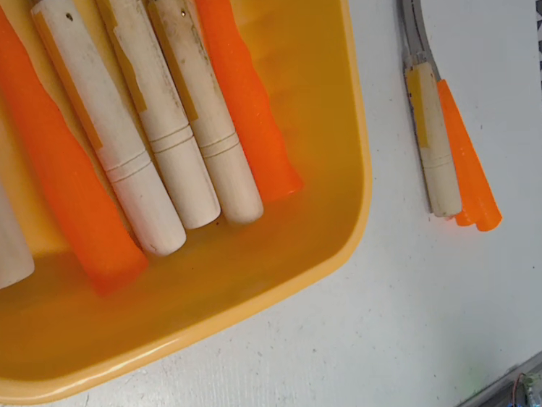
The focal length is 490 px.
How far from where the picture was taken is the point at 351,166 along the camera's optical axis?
295 millimetres

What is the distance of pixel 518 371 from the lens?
61.1cm

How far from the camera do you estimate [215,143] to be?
0.900ft

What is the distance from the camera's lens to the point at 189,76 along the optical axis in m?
0.264

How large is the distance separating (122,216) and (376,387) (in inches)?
10.83

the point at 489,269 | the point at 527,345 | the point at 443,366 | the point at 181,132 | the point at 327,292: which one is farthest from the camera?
the point at 527,345

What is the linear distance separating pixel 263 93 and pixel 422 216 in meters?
0.249

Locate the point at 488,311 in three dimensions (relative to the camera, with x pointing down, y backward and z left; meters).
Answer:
(0.103, -0.568, -0.208)

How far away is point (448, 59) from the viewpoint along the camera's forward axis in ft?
1.737

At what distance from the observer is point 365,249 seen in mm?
421

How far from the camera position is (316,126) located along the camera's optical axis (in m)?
0.299

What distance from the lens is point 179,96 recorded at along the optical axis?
0.267 m

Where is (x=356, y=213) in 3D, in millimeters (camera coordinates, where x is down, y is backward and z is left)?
(5, -288, -42)

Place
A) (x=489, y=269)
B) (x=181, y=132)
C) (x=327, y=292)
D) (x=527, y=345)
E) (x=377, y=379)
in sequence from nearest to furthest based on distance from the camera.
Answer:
(x=181, y=132) < (x=327, y=292) < (x=377, y=379) < (x=489, y=269) < (x=527, y=345)

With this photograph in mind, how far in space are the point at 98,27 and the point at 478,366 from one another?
48.6 cm

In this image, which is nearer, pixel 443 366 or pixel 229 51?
pixel 229 51

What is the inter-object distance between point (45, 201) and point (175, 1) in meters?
0.121

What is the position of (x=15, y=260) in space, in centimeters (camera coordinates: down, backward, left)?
(2.3, -18.8, 10.8)

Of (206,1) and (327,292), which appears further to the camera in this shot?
(327,292)

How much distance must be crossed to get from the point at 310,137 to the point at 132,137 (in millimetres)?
114

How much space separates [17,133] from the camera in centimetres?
21.4

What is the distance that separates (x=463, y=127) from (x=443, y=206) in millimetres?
76

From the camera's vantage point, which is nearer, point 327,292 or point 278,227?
point 278,227
